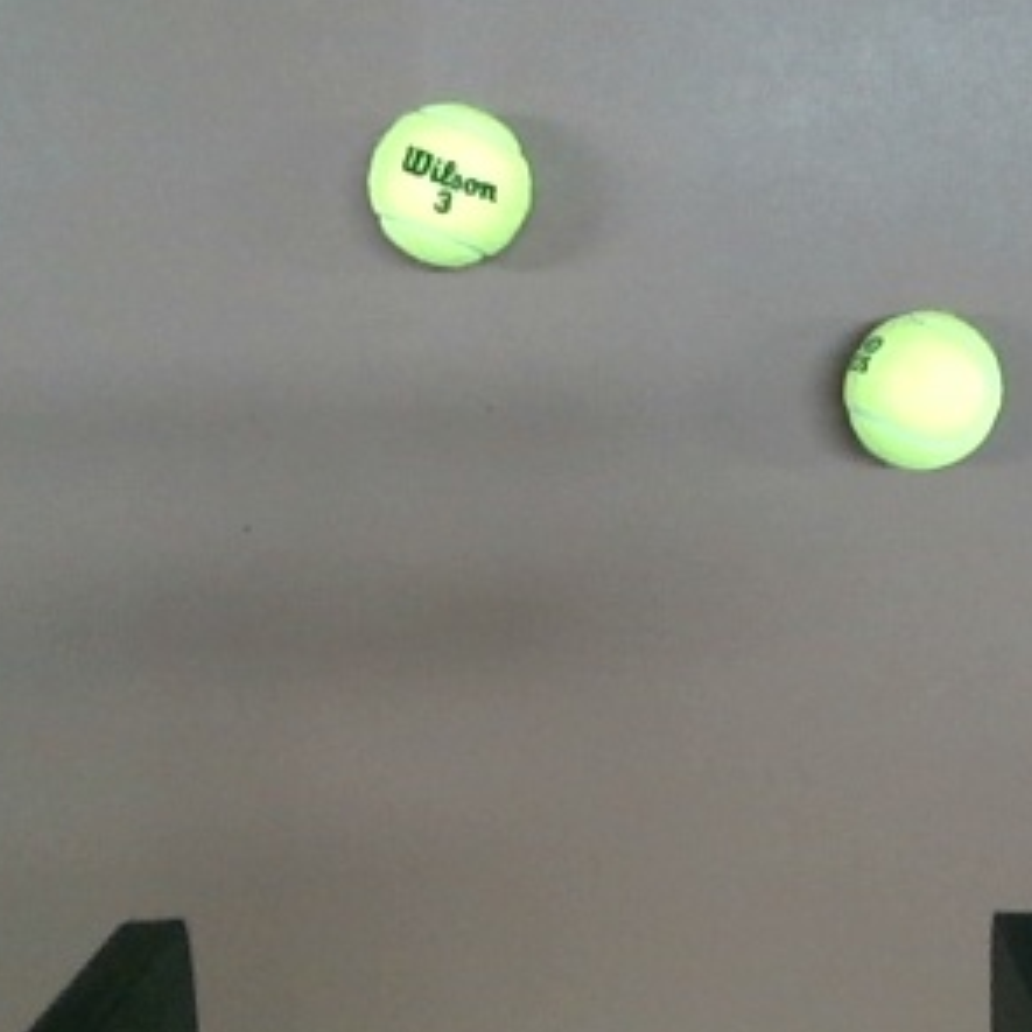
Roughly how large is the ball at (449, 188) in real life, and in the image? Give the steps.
True size: about 6.6 cm
Edge pixels: (449, 106), (449, 267)
Size in the image = 267 - 106 = 161 px
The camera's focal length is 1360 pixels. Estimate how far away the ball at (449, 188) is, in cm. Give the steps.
Distance = focal length * true size / size in the image = 1360 * 6.6 / 161 = 55.8 cm
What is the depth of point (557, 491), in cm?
64.1
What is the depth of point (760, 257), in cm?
62.1
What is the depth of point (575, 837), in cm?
67.3
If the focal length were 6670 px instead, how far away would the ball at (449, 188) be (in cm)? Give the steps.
Distance = focal length * true size / size in the image = 6670 * 6.6 / 161 = 273.4 cm
